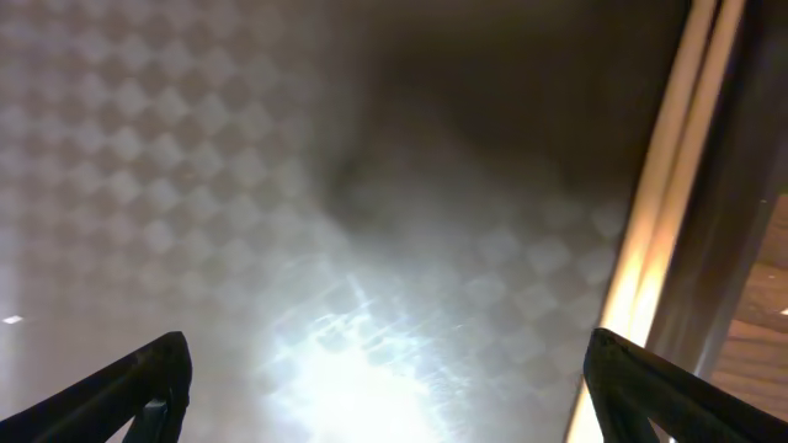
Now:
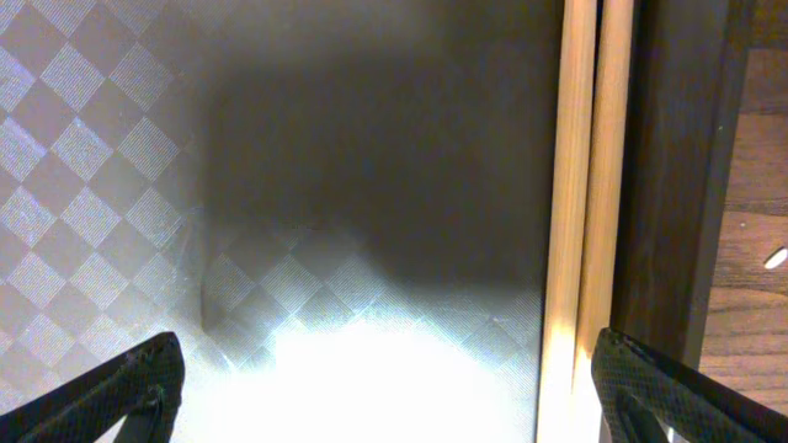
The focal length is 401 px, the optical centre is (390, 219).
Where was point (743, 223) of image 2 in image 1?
[772, 275]
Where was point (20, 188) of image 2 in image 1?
[247, 150]
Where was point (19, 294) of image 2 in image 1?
[226, 222]
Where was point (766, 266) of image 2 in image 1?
[784, 313]
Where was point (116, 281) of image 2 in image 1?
[295, 226]
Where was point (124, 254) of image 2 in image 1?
[306, 208]
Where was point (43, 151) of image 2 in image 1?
[270, 128]
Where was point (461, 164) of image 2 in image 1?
[563, 192]
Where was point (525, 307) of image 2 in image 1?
[588, 304]
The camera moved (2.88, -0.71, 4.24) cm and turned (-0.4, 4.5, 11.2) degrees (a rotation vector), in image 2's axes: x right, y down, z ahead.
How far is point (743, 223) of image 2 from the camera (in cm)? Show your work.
Match in image 1: (772, 275)
Lens distortion: small
With the camera's turn undone = (772, 275) rotated by (0.4, -4.5, -11.2) degrees = (719, 201)
Parallax in x = 719 - 743 = -24 px
Pixels from centre = 719 - 390 = 329 px
Depth = (focal length * move right - pixels from centre * move ahead) / parallax = (401 * 2.88 - 329 * 4.24) / (-24) = (1154.88 - 1394.96) / (-24) = -240.08 / (-24) = 10.0 cm
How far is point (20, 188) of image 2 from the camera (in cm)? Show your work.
Match in image 1: (247, 150)
Lens distortion: small
With the camera's turn undone = (247, 150) rotated by (0.4, -4.5, -11.2) degrees = (199, 178)
Parallax in x = 199 - 20 = 179 px
Pixels from centre = 199 - 390 = -191 px
Depth = (focal length * move right - pixels from centre * move ahead) / parallax = (401 * 2.88 - (-191) * 4.24) / 179 = (1154.88 - (-809.84)) / 179 = 1964.72 / 179 = 11.0 cm
